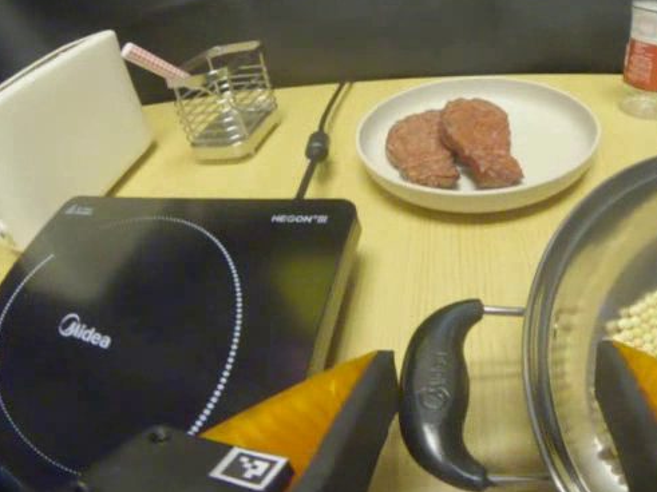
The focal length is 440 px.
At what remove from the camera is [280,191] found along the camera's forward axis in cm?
37.8

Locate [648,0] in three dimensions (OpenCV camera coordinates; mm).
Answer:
(268, -247, 238)

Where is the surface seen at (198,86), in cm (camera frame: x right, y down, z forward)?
(-14.5, -17.2, 40.1)

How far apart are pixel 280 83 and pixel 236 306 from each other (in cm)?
45.1

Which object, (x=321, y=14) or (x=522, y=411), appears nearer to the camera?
(x=522, y=411)

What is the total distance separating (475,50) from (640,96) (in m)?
0.226

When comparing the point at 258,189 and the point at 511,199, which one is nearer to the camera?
the point at 511,199

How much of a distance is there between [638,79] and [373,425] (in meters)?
0.406

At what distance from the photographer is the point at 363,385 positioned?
0.131 meters

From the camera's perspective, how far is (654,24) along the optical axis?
0.246m

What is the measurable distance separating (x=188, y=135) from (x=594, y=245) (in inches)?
16.18

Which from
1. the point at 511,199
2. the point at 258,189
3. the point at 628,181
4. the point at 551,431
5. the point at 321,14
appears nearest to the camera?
the point at 551,431

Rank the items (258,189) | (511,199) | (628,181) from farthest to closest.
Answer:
1. (258,189)
2. (511,199)
3. (628,181)

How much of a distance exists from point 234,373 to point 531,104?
0.373 m

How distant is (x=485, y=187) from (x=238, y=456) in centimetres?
28.3

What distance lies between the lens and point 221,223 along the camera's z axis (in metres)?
0.265

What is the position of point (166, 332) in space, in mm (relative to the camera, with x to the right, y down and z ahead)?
(-88, 53, 212)

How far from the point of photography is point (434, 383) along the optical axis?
0.462 feet

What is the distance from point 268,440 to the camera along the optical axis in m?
0.105

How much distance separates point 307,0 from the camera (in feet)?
1.525

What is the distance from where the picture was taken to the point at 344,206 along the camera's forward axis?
256mm

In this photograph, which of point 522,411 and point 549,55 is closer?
point 522,411

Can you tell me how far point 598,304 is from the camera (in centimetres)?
17.8
